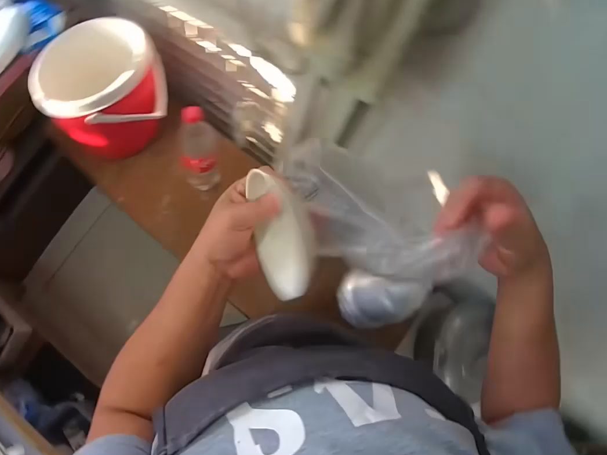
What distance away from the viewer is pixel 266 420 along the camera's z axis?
185 mm

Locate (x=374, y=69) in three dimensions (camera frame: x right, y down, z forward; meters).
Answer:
(0.088, -0.181, 0.378)

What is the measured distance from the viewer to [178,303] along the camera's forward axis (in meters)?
0.318

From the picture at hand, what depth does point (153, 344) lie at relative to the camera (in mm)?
300

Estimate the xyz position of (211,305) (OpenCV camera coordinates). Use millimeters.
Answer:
(-89, 76, 333)

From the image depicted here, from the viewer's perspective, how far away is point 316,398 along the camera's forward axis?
18.9cm

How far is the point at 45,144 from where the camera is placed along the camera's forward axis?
0.887 metres

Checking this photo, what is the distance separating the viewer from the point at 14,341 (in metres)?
0.728

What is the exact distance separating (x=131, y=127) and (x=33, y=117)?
0.421m

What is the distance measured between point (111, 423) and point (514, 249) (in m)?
0.389

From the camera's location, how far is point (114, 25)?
58.4 cm

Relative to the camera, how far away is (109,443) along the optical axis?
21.6 centimetres

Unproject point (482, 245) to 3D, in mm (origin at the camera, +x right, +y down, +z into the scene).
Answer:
(141, 11, 251)

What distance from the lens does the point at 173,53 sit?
0.758 meters
